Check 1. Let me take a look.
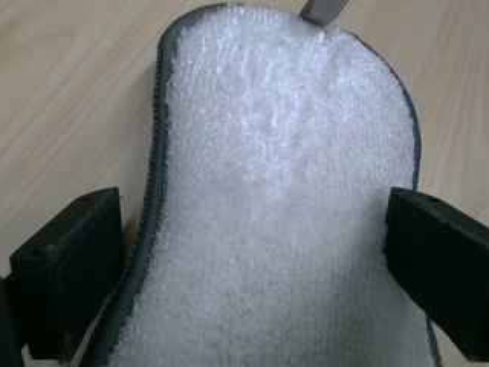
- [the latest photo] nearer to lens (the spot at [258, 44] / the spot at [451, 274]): the spot at [451, 274]
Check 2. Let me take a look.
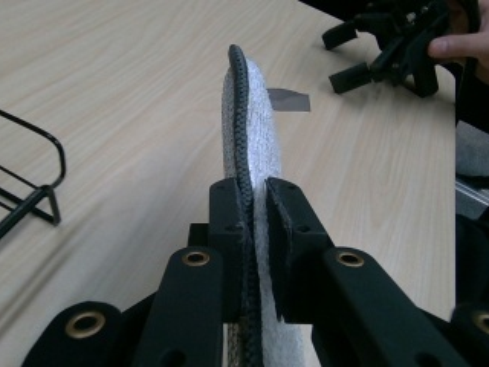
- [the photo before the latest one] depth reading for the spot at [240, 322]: 79 millimeters
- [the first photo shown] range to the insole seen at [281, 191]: 94 millimeters
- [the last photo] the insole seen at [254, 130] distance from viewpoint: 133 millimeters
